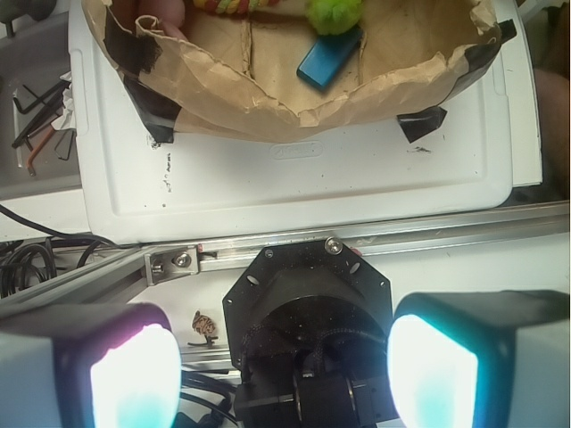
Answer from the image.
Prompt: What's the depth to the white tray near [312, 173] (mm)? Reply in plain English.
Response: The range from the camera to the white tray near [312, 173] is 269 millimetres.

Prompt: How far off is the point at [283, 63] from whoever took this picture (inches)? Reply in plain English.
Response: The point at [283, 63] lies at roughly 10.5 inches from the camera.

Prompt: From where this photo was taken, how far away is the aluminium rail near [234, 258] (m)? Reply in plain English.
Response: The camera sees the aluminium rail near [234, 258] at a depth of 0.271 metres.

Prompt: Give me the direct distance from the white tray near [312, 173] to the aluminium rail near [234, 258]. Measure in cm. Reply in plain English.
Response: The real-world distance between the white tray near [312, 173] and the aluminium rail near [234, 258] is approximately 10.6 centimetres.

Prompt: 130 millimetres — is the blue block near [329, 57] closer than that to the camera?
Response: no

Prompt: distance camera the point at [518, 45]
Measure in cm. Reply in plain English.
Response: The point at [518, 45] appears at a camera distance of 26.2 centimetres.

